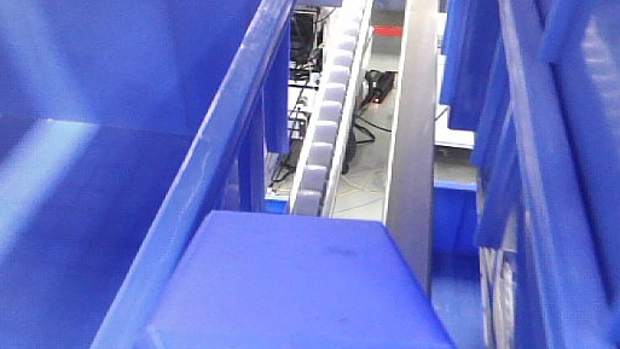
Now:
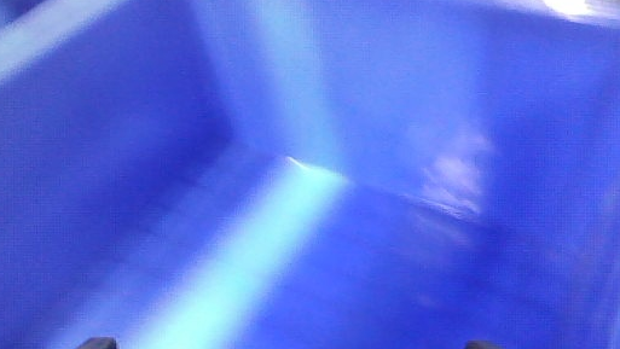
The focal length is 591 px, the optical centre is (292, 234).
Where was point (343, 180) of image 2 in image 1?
[95, 128]
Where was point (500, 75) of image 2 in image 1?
[181, 15]
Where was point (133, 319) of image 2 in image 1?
out of view
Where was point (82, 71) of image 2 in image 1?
out of view
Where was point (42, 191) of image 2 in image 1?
out of view
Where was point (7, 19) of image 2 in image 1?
out of view
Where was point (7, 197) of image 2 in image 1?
out of view
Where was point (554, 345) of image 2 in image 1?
hidden
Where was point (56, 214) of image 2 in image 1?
out of view
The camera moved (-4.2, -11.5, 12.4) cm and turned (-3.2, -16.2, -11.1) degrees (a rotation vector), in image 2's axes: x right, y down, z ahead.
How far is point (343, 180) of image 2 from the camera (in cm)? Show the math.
In image 1: (95, 128)
Lens distortion: small
Corrected for the turn = (95, 128) rotated by (3.2, 16.2, 11.1) degrees = (293, 80)
Disparity in y = 80 − 180 = -100 px
Pixels from centre = 80 − 234 = -154 px
Depth = (focal length × move down − pixels from centre × move ahead) ÷ disparity = (591 × (-11.5) − (-154) × 12.4) ÷ (-100) = (-6796.5 − (-1909.6)) ÷ (-100) = -4886.9 ÷ (-100) = 48.9 cm
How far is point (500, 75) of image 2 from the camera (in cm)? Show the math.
In image 1: (181, 15)
Lens distortion: small
Corrected for the turn = (181, 15) rotated by (3.2, 16.2, 11.1) degrees = (396, -24)
Disparity in x = 396 − 500 = -104 px
Pixels from centre = 396 − 292 = 104 px
Depth = (focal length × move right − pixels from centre × move ahead) ÷ disparity = (591 × (-4.2) − 104 × 12.4) ÷ (-104) = (-2482.2 − 1289.6) ÷ (-104) = -3771.8 ÷ (-104) = 36.3 cm
